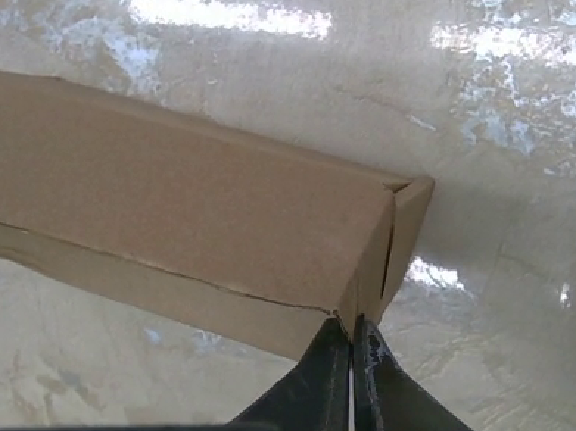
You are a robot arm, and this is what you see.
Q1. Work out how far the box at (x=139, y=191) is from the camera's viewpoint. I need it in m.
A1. approx. 0.143 m

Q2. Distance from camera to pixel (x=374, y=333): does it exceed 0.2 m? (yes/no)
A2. no

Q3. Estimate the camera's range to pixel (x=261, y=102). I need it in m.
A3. approx. 0.254 m

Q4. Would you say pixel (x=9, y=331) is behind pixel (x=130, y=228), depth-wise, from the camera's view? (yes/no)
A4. yes

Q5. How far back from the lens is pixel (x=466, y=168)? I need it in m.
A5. approx. 0.229 m

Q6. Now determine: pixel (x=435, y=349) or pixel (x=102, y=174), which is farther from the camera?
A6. pixel (x=435, y=349)

